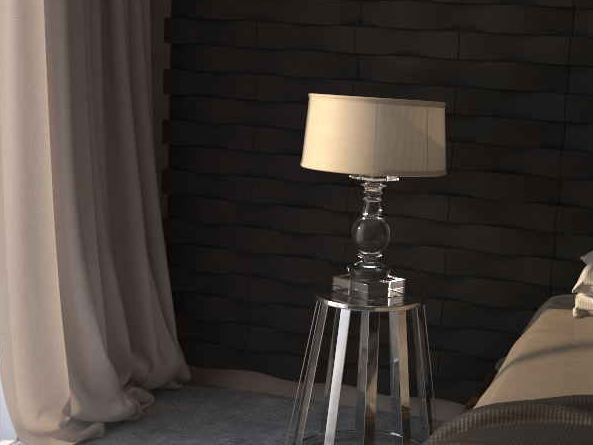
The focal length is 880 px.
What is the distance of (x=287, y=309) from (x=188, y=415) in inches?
21.3

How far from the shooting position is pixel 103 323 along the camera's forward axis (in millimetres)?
3315

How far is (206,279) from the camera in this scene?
12.2 feet

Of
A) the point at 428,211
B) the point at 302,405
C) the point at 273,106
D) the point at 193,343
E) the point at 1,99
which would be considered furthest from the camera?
the point at 193,343

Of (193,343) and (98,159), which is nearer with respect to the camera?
(98,159)

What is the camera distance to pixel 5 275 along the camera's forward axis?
2.96 meters

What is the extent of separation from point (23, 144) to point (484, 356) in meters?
1.72

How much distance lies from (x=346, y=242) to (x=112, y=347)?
934 mm

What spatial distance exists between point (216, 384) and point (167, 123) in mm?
1098

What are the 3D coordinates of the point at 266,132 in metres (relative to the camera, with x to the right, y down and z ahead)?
(-0.11, -0.35, 3.49)

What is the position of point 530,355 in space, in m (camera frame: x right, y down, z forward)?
(0.63, 0.36, 2.31)

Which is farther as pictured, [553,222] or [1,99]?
[553,222]

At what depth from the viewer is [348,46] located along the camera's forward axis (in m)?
3.31

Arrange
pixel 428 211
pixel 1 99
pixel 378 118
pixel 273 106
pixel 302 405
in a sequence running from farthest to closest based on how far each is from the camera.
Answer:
pixel 273 106 → pixel 428 211 → pixel 302 405 → pixel 1 99 → pixel 378 118

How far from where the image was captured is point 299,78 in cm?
344

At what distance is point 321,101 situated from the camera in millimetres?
2675

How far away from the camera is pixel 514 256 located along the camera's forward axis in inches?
124

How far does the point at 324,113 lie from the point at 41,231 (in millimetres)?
1007

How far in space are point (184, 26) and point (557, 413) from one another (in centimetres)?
241

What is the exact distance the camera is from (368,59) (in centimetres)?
332

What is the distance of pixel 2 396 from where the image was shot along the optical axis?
323 cm

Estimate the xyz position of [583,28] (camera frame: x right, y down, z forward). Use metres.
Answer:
(1.00, -0.68, 2.97)

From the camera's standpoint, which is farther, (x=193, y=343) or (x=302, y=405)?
(x=193, y=343)
